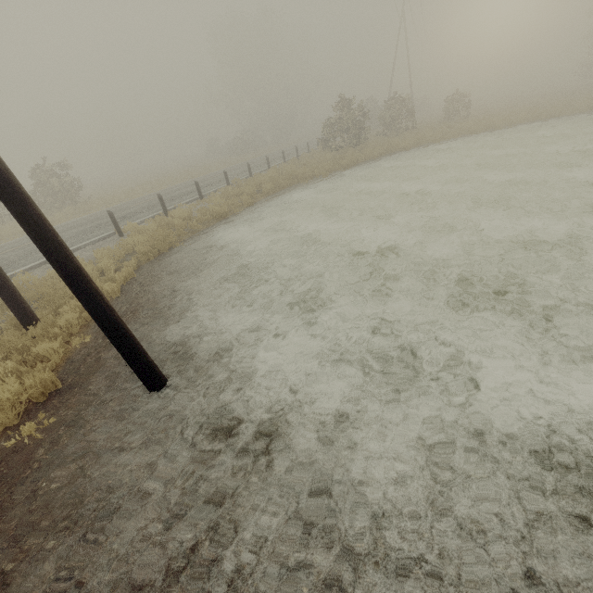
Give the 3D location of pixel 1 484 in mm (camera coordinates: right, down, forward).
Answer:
(-3375, 2146, 3391)

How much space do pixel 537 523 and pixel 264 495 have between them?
2.30 meters

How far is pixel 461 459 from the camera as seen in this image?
2.88 metres

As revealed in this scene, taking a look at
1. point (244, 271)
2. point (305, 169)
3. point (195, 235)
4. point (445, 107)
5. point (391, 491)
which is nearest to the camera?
point (391, 491)

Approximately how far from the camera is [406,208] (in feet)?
32.4

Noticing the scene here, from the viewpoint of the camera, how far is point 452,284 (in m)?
5.52

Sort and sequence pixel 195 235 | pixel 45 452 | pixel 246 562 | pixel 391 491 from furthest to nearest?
pixel 195 235 > pixel 45 452 > pixel 391 491 > pixel 246 562

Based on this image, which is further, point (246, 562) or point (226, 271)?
point (226, 271)

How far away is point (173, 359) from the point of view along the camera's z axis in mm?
4898

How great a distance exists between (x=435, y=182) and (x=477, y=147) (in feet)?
25.4

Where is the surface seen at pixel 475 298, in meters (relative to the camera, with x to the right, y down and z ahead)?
(3.05, 0.04, 5.04)

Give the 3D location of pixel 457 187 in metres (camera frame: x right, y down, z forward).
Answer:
(5.93, -4.01, 10.93)

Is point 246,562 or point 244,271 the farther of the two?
point 244,271

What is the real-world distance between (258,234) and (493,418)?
27.1 ft

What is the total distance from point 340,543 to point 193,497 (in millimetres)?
1479

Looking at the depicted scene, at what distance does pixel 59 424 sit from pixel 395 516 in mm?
4331

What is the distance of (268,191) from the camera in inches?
599

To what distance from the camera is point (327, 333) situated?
16.0ft

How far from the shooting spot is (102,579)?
8.16 ft

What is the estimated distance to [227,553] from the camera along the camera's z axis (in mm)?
2518

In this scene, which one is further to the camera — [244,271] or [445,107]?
[445,107]

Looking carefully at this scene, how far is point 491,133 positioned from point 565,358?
2217cm

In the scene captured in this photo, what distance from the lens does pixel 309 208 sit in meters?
11.8
